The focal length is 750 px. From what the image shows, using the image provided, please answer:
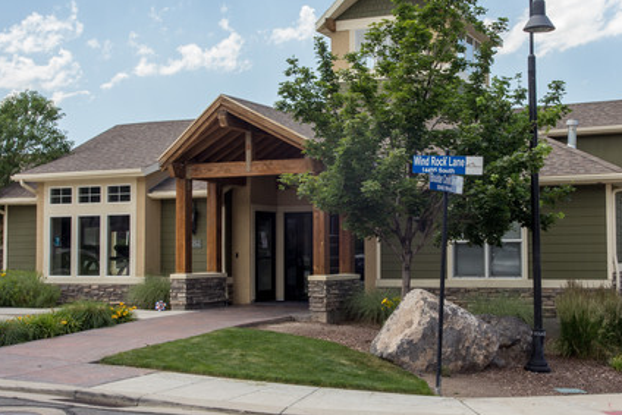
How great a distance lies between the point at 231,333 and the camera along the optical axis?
1319cm

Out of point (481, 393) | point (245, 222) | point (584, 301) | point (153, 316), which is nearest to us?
point (481, 393)

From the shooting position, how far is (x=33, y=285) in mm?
19152

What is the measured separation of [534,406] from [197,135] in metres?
9.63

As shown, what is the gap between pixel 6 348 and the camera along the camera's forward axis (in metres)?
12.3

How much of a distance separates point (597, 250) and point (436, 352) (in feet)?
19.4

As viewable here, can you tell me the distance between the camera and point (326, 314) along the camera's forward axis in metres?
15.0

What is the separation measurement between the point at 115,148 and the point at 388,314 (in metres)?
10.4

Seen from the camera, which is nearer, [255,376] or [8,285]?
[255,376]

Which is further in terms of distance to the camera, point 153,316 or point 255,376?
point 153,316

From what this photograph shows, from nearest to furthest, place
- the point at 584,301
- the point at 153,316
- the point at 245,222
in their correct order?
the point at 584,301 → the point at 153,316 → the point at 245,222

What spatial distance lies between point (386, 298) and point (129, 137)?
11.1 metres

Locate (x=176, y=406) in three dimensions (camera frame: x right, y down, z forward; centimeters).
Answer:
(-158, 235, 901)

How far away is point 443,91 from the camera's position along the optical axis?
39.9 feet

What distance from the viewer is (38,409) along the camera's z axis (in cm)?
870

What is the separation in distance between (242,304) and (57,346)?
672 cm

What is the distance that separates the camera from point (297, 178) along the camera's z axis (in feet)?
44.6

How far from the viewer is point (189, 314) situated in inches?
636

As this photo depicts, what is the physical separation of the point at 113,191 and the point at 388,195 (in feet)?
32.3

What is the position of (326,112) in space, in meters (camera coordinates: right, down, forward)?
(0.28, -1.70, 13.33)

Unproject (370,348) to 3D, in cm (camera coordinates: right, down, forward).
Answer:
(97, 229, 1220)

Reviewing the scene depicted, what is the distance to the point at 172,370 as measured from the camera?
35.9 feet

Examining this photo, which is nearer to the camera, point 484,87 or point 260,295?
point 484,87
